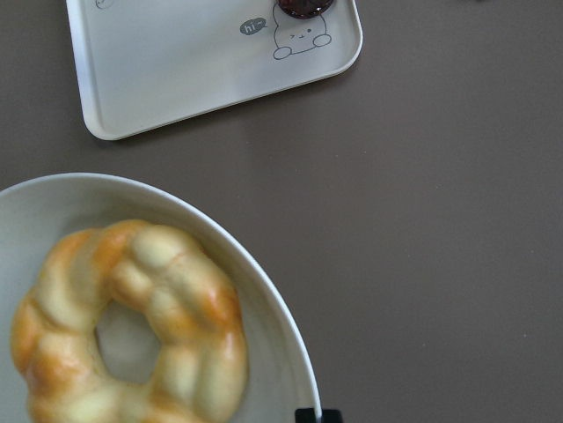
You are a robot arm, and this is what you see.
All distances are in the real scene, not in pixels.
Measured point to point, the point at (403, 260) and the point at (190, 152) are 24 cm apart.
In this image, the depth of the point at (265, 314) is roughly 18 cm.
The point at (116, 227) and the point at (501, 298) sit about 32 cm from each other.
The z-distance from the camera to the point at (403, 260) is 37 cm.
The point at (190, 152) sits 43 cm from the camera.
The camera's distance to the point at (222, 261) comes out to 19 cm.
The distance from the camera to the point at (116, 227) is 19 cm.
